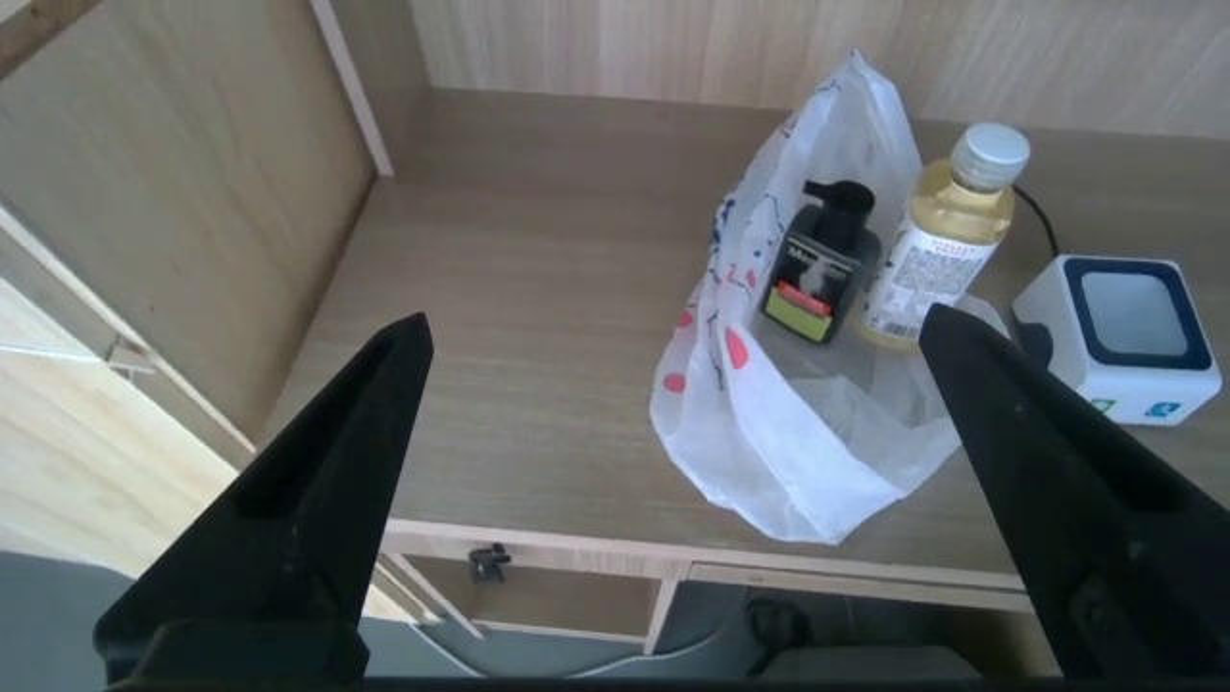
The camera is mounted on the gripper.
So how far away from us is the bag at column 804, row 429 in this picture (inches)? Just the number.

14.3

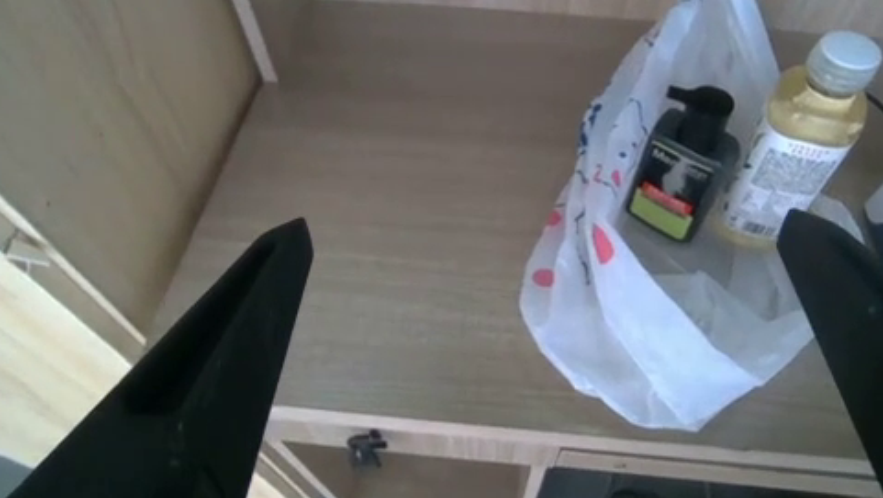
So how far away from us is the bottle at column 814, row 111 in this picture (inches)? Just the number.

15.5

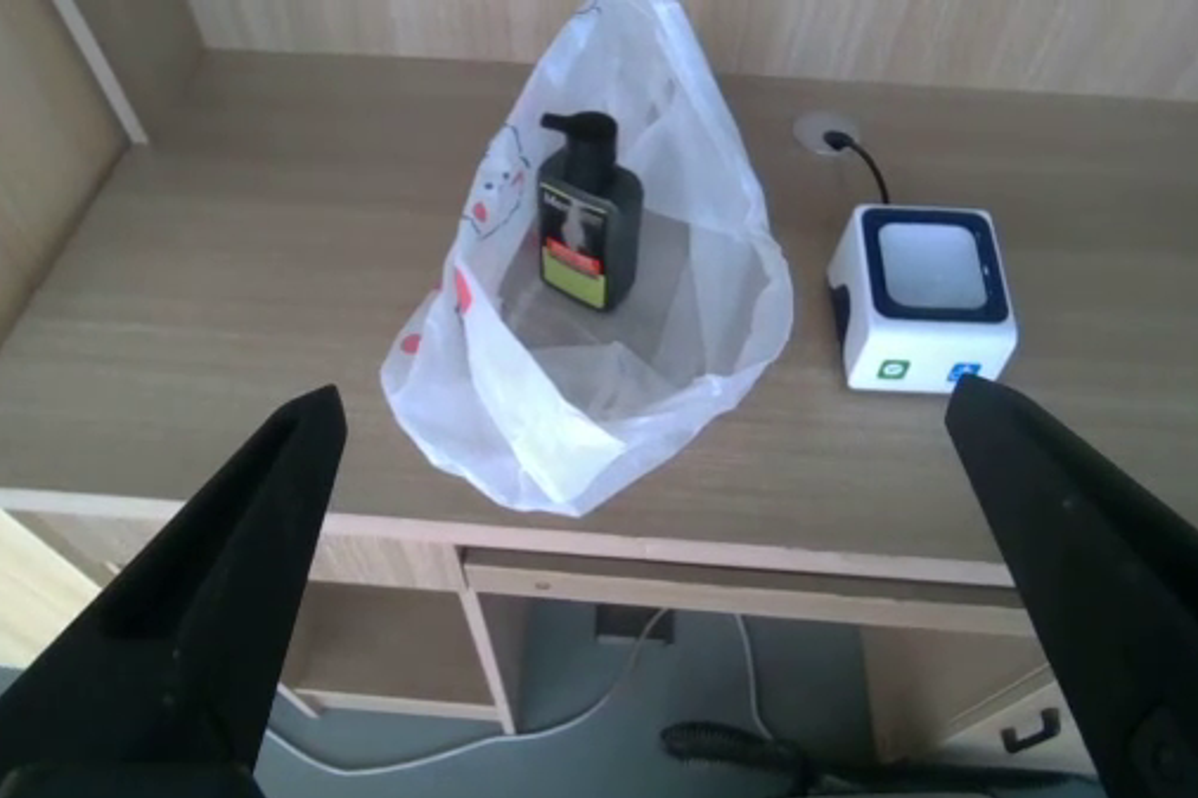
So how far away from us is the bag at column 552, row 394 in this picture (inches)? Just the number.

15.6

